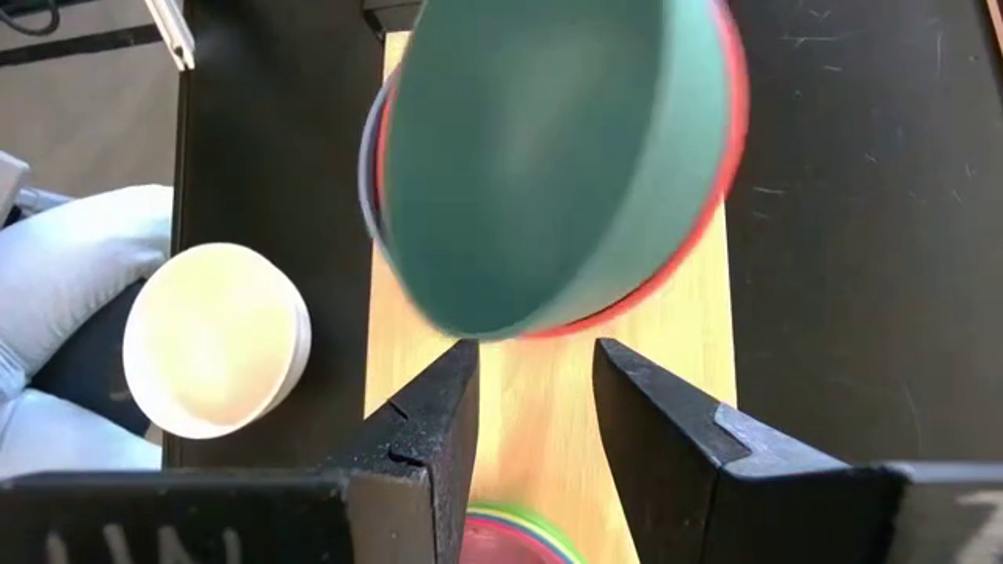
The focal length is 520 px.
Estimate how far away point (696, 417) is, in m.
0.072
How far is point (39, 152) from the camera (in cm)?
153.4
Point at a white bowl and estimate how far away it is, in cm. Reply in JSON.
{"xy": [217, 326], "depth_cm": 44.8}
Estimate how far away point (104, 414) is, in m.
0.842
